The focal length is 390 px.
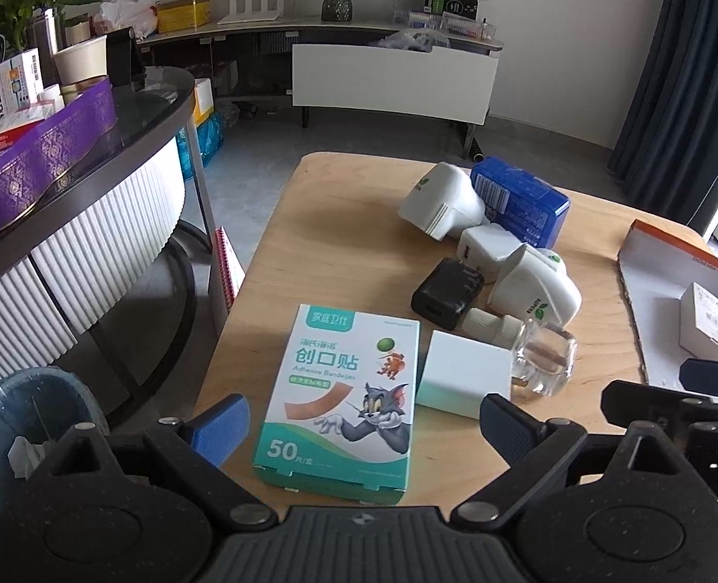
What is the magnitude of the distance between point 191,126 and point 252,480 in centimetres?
62.0

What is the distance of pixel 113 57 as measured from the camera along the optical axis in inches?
18.27

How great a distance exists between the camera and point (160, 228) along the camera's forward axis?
1.636 feet

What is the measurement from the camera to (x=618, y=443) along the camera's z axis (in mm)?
76

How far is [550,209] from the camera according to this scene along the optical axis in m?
0.273

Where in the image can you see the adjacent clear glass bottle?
(541, 357)

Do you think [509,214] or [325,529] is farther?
[509,214]

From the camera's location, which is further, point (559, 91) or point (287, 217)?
point (559, 91)

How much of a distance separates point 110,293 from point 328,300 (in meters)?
0.333

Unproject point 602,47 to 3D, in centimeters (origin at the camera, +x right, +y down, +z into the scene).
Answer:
(97.5, -100.9, 110.2)

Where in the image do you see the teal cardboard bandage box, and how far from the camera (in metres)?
(340, 402), 0.176 metres

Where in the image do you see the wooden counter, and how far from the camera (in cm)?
[325,226], 32.2 cm

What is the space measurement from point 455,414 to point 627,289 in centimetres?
22.1

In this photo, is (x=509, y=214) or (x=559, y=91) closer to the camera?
(x=509, y=214)

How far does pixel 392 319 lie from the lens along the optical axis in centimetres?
21.3

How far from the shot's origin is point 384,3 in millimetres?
1142

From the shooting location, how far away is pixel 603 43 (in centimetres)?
108.6

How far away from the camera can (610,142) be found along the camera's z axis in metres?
1.407

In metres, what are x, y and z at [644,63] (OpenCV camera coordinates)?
(1.191, -0.992, 1.082)

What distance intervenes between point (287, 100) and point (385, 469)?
51.16 inches
